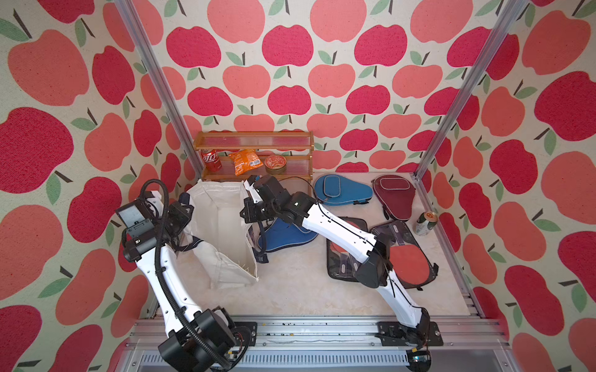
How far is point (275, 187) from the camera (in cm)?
60.4
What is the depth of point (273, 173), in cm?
102.0
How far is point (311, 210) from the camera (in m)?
0.579
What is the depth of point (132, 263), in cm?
45.8
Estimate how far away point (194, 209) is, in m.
0.741
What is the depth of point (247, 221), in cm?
67.5
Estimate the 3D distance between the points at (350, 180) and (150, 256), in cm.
92.4
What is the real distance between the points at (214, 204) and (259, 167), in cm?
25.6
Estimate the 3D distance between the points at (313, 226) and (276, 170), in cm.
48.1
